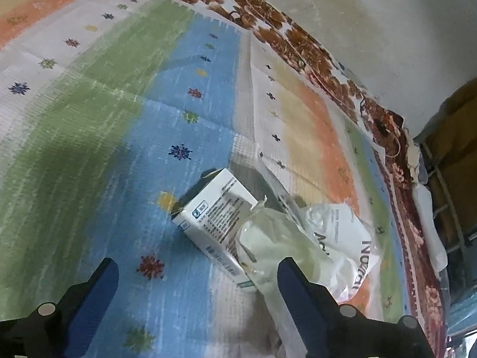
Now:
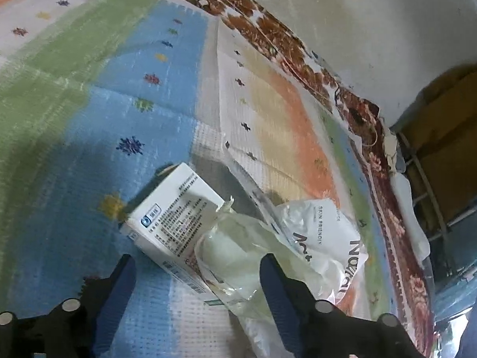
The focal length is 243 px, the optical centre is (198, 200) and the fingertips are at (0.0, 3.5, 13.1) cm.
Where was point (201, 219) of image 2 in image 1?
[238, 214]
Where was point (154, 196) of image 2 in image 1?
[202, 194]
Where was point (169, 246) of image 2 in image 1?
[213, 234]
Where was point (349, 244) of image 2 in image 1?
[361, 244]
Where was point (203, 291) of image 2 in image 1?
[238, 274]
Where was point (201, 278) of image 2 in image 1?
[237, 261]
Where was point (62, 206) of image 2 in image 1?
[125, 198]
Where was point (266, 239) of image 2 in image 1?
[291, 231]
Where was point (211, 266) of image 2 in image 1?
[246, 251]
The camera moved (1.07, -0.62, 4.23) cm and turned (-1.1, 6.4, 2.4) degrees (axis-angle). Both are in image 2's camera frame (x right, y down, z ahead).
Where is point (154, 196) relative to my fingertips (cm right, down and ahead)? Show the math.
Same point in image 1: (202, 194)
Lens distortion: too large to triangulate
Estimated depth ≈ 16.7 cm
Right of the camera = (x − centre x) × depth / focal length = (154 − 198) × 16.7 / 243 = -3.0 cm
Down from the camera = (y − centre y) × depth / focal length = (196 − 200) × 16.7 / 243 = -0.3 cm
Offset = (right, down, depth) − fingertips = (-3.0, -0.3, 16.7) − (0.0, 3.5, 13.1) = (-3.0, -3.8, 3.6) cm
Is that point where the fingertips would close? no
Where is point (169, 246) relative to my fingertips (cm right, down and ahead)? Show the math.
Same point in image 1: (213, 234)
Lens distortion: too large to triangulate
Estimated depth ≈ 15.7 cm
Right of the camera = (x − centre x) × depth / focal length = (169 − 198) × 15.7 / 243 = -1.9 cm
Down from the camera = (y − centre y) × depth / focal length = (246 − 200) × 15.7 / 243 = 3.0 cm
Offset = (right, down, depth) − fingertips = (-1.9, 3.0, 15.7) − (0.0, 3.5, 13.1) = (-1.9, -0.5, 2.6) cm
Is that point where the fingertips would close? no
